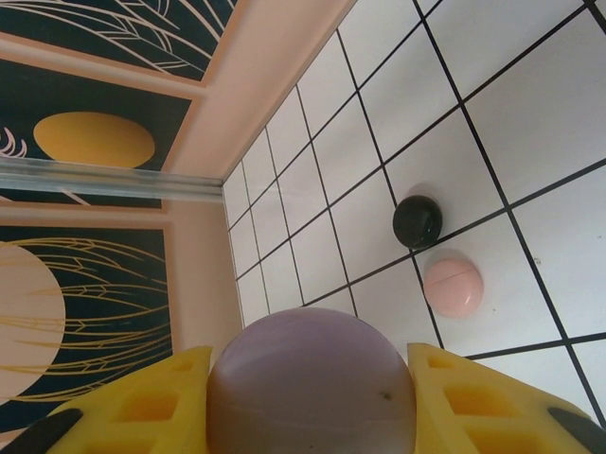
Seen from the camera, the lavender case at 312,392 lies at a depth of 0.072 m.
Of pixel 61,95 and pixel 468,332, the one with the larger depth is pixel 61,95.
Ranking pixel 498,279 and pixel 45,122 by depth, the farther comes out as pixel 45,122.
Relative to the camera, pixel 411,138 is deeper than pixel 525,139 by 0.089 m.
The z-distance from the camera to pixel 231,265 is 0.725 m.
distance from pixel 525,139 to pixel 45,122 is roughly 0.631 m
